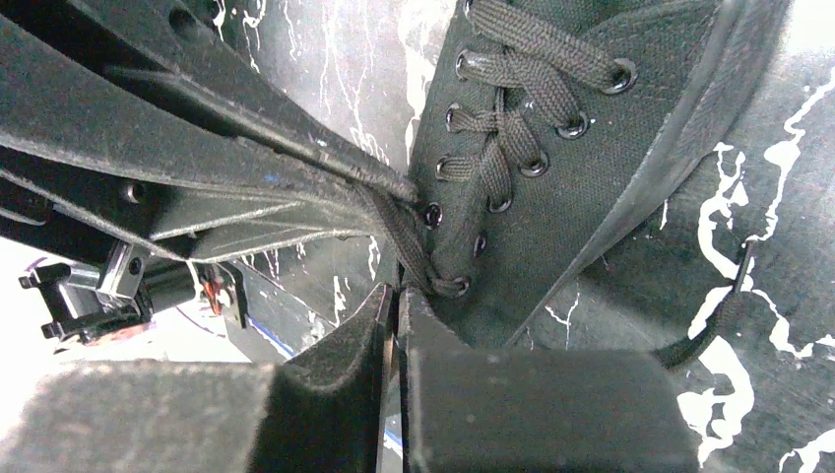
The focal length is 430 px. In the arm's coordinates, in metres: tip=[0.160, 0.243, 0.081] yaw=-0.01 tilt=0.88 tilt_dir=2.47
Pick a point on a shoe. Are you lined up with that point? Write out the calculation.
Shoe: at (590, 93)
Going straight down, the gripper lands at: (395, 291)
Gap right in the picture ≈ 0.047 m
Gap up in the picture ≈ 0.066 m
Picture right, in the arm's axes = (cos(yaw), sin(yaw)) = (cos(-0.01), sin(-0.01)) = (1.000, -0.010)
Picture up, in the arm's axes = (-sin(yaw), cos(yaw)) = (0.010, 1.000)
Move = gap right · picture right + gap up · picture up = 0.047 · (1.000, -0.010) + 0.066 · (0.010, 1.000) = (0.048, 0.066) m
Goal = tip + move = (0.160, 0.243) + (0.048, 0.066) = (0.208, 0.309) m
Distance to move = √(0.048² + 0.066²) = 0.082 m
Lined up (within 0.02 m)? 0.082 ≥ 0.02, so no
